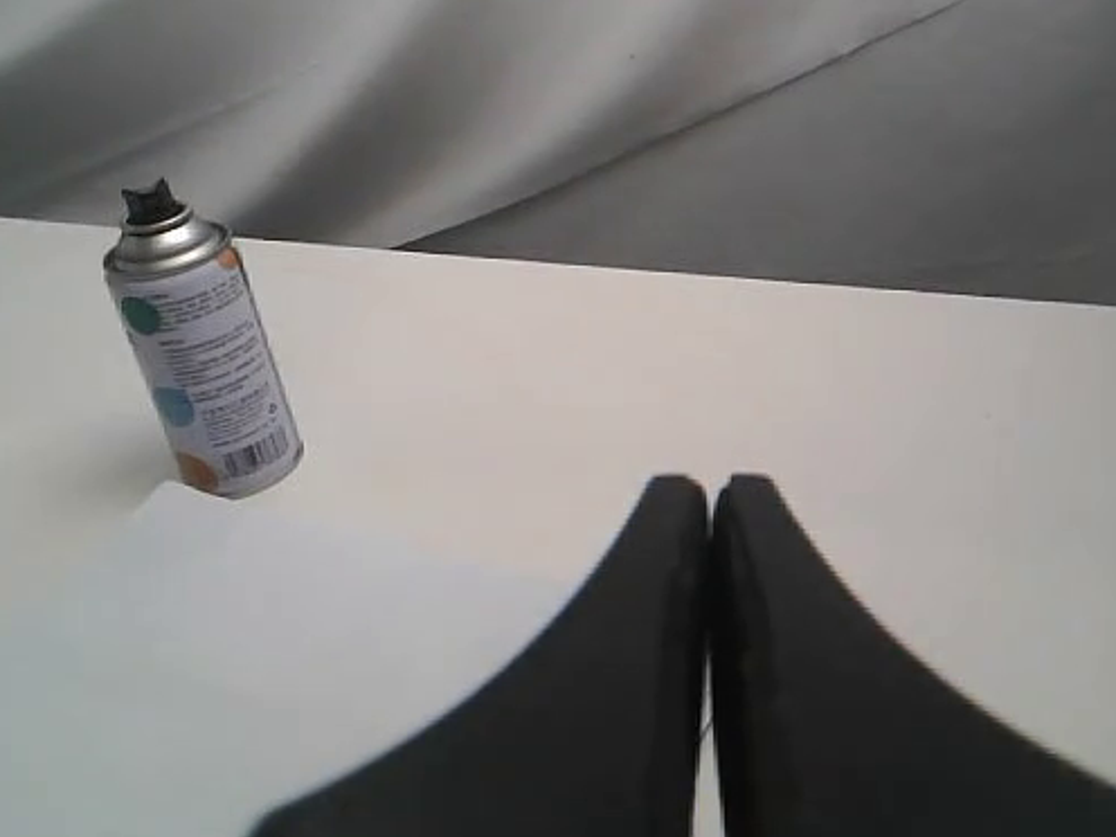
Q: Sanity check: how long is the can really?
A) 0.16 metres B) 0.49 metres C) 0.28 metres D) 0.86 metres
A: A)
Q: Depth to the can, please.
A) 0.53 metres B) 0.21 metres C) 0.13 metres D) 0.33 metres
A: A)
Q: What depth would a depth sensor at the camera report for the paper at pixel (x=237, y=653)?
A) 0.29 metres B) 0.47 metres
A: B)
